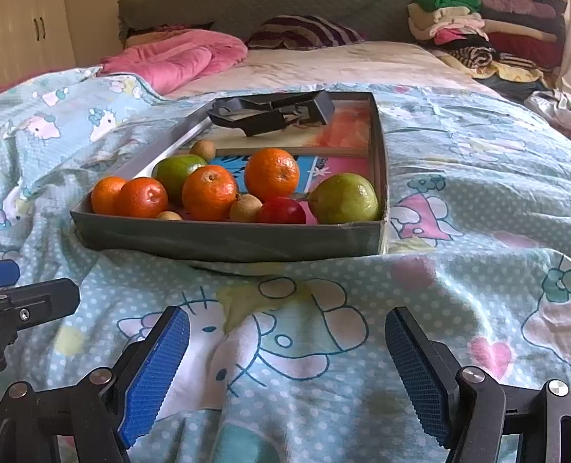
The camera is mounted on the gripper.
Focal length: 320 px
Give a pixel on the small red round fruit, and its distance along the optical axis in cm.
[280, 212], 18.6 cm
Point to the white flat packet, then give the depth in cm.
This image doesn't seem to have a white flat packet in it.
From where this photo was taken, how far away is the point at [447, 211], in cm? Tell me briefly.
I'd say 21.6 cm.
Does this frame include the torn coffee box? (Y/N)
N.
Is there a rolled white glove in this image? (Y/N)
N.
